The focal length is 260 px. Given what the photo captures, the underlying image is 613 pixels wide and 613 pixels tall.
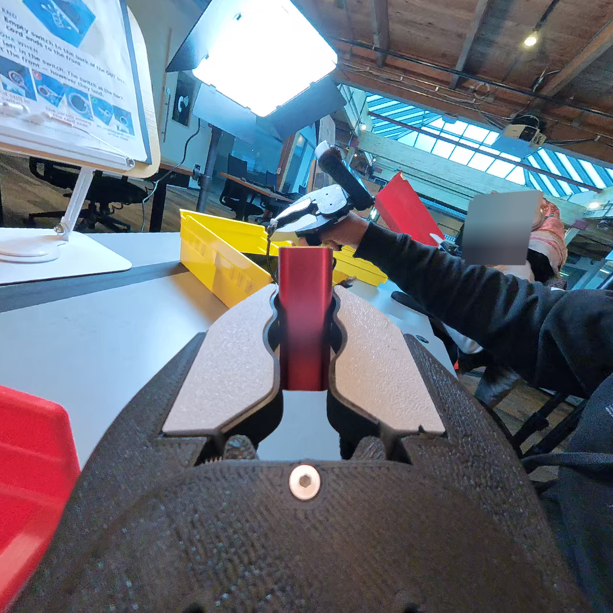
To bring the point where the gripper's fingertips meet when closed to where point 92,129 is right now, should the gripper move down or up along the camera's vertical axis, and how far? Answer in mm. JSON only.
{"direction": "up", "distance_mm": 225}

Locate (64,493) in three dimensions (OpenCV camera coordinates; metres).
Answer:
(-0.111, 0.086, 0.118)

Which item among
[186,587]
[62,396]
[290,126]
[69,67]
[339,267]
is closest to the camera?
[186,587]

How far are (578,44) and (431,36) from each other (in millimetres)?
1672

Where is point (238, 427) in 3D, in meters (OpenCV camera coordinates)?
(-0.017, 0.030, 0.065)

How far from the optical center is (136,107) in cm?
39.0

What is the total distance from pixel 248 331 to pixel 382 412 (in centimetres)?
5.3

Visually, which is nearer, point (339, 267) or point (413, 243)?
point (413, 243)

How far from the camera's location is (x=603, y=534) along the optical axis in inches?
8.52

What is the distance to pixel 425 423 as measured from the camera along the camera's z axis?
2.55 inches

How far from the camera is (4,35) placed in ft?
0.856

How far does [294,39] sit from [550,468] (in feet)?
4.820

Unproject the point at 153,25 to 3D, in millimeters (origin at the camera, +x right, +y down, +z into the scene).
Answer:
(-2318, -4244, 3887)

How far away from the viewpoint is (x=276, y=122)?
28.77 inches

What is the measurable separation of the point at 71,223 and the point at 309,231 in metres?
0.382

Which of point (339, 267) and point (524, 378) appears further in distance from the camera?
point (339, 267)

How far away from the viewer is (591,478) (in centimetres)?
25.1

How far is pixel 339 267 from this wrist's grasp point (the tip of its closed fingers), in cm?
85.9

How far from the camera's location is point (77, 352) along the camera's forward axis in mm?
253

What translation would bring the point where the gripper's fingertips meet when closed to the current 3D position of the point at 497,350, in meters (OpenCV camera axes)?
(0.317, 0.082, 0.282)

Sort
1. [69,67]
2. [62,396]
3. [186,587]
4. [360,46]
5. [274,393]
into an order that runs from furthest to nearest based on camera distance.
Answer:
[360,46] → [69,67] → [62,396] → [274,393] → [186,587]

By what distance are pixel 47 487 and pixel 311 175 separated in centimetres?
109.3

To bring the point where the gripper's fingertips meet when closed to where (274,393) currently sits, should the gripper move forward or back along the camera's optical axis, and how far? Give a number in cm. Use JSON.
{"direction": "back", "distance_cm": 7.2}

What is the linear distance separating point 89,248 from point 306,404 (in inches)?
17.41

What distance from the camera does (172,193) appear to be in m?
4.746

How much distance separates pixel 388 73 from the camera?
4216 mm

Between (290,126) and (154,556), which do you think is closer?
(154,556)
